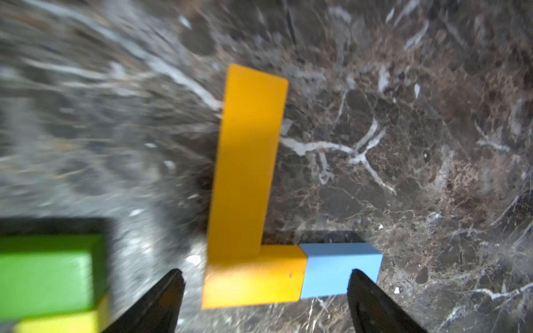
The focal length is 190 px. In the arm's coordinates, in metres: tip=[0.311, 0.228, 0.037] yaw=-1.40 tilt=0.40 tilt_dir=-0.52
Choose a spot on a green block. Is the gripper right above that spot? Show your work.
Green block: at (52, 268)
Going straight down, the gripper lands at: (260, 262)
Gap right in the picture: about -0.092 m
Gap up in the picture: about 0.012 m, ignoring height (the point only appears below the landing spot because of the viewpoint)
Picture right, in the arm's axes = (cos(yaw), sin(yaw)) = (cos(-1.40), sin(-1.40)) = (0.170, -0.985)
Picture up, in the arm's axes = (-sin(yaw), cos(yaw)) = (0.985, 0.170)
Move = gap right * picture right + gap up * picture up = -0.092 * (0.170, -0.985) + 0.012 * (0.985, 0.170) = (-0.004, 0.093) m
Goal = tip + move = (0.311, 0.228) + (-0.004, 0.093) = (0.307, 0.321) m
Length of the move = sqrt((-0.004)^2 + 0.093^2) = 0.093 m
Lined up (within 0.02 m)? 0.093 >= 0.02, so no
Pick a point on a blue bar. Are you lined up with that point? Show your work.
Blue bar: at (332, 259)
Going straight down, the gripper lands at: (260, 262)
Gap right in the picture: about 0.048 m
Gap up in the picture: about -0.007 m
Picture right, in the arm's axes = (cos(yaw), sin(yaw)) = (cos(-1.40), sin(-1.40)) = (0.170, -0.985)
Picture up, in the arm's axes = (-sin(yaw), cos(yaw)) = (0.985, 0.170)
Move = gap right * picture right + gap up * picture up = 0.048 * (0.170, -0.985) + (-0.007) * (0.985, 0.170) = (0.001, -0.048) m
Goal = tip + move = (0.311, 0.228) + (0.001, -0.048) = (0.312, 0.180) m
Length of the move = sqrt(0.001^2 + (-0.048)^2) = 0.048 m
Lined up (within 0.02 m)? 0.048 >= 0.02, so no
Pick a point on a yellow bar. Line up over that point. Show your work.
Yellow bar: at (256, 90)
Going straight down, the gripper lands at: (260, 262)
Gap right in the picture: about -0.003 m
Gap up in the picture: about 0.085 m
Picture right, in the arm's axes = (cos(yaw), sin(yaw)) = (cos(-1.40), sin(-1.40)) = (0.170, -0.985)
Picture up, in the arm's axes = (-sin(yaw), cos(yaw)) = (0.985, 0.170)
Move = gap right * picture right + gap up * picture up = -0.003 * (0.170, -0.985) + 0.085 * (0.985, 0.170) = (0.083, 0.017) m
Goal = tip + move = (0.311, 0.228) + (0.083, 0.017) = (0.394, 0.245) m
Length of the move = sqrt(0.083^2 + 0.017^2) = 0.085 m
Lined up already (within 0.02 m)? 0.085 >= 0.02, so no
